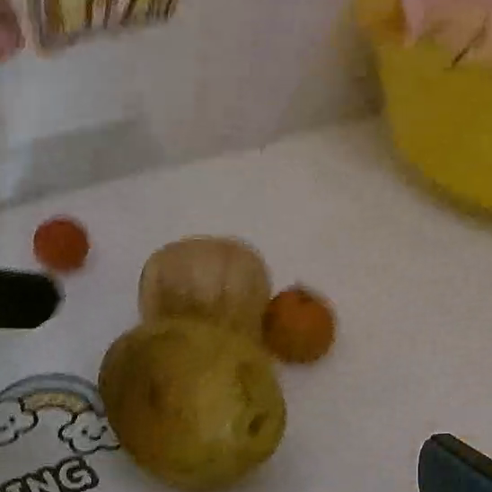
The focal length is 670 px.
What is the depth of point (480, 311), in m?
0.291
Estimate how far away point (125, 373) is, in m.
0.200
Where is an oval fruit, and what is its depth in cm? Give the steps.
Pixel: (191, 395)
Edges: (168, 319), (219, 486)
Size in the image = sqrt((219 - 168)^2 + (486 - 319)^2) = 175 px
Real size ≈ 5.3 cm
Depth = focal length * real size / size in the image = 670 * 5.3 / 175 = 20.3 cm
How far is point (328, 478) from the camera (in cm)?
22.1
